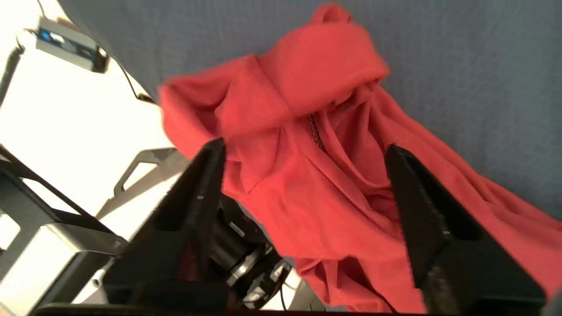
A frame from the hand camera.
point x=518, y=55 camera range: 184 millimetres
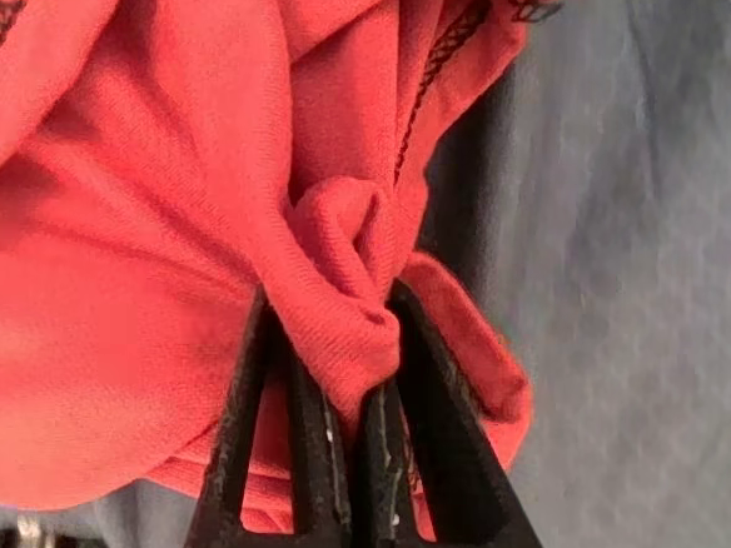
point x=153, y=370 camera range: 125 millimetres
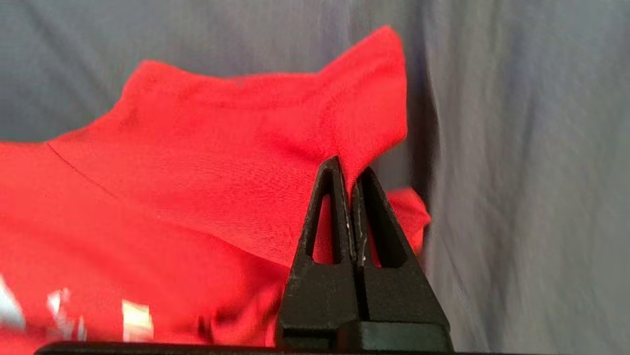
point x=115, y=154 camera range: 195 millimetres
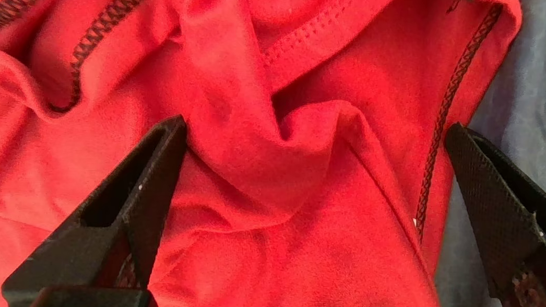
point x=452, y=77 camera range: 109 millimetres
